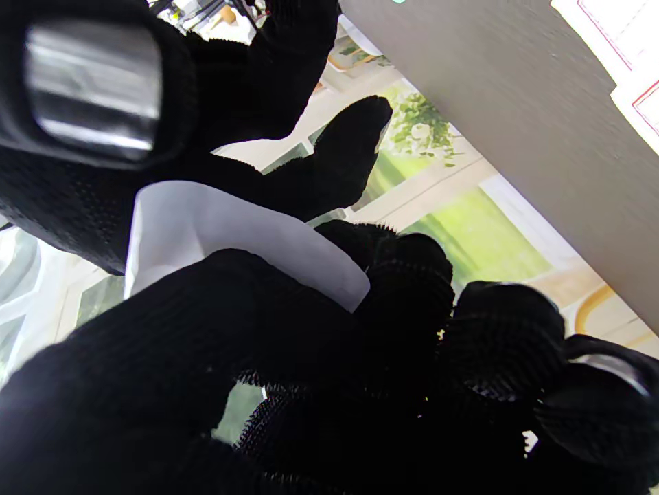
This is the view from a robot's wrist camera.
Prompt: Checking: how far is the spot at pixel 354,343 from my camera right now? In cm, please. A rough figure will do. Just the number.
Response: 9

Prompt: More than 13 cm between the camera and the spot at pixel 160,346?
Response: No.

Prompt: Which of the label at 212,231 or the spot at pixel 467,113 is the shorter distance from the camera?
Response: label at 212,231

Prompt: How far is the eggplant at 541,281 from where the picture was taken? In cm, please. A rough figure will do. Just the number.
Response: No eggplant in view.

